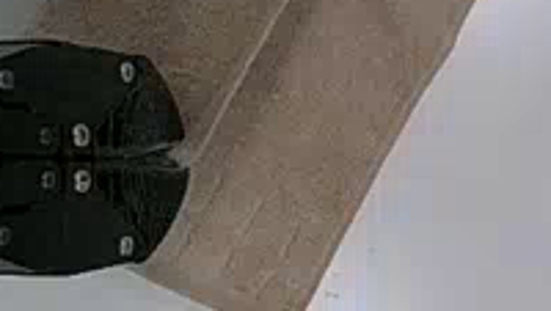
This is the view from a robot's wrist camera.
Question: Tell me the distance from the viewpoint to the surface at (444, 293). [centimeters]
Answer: 42.2 cm

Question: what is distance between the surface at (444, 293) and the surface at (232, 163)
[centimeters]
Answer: 19.7 cm

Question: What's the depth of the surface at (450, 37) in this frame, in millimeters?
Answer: 390 mm

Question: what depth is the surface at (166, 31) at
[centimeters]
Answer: 25.7 cm

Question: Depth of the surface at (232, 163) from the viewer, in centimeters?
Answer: 33.0 cm

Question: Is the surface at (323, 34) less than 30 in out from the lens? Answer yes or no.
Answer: yes

